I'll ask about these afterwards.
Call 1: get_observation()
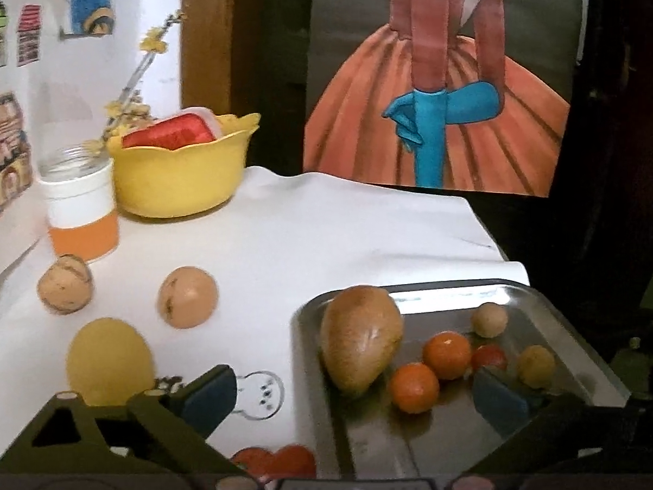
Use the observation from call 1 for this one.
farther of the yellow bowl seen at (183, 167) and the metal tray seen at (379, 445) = yellow bowl
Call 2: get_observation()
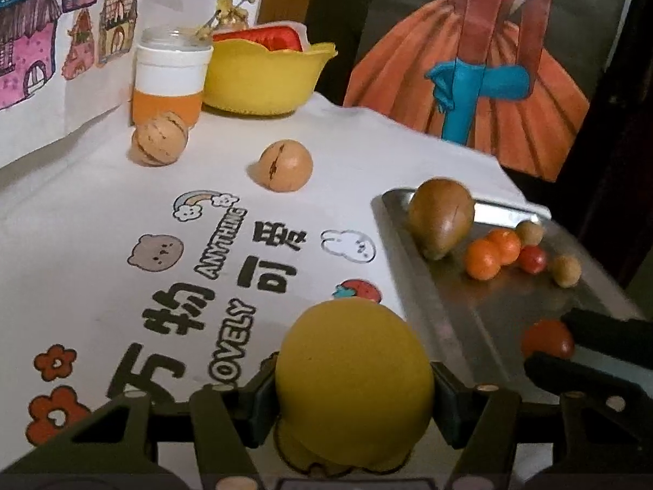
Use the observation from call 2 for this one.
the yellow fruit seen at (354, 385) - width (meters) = 0.05
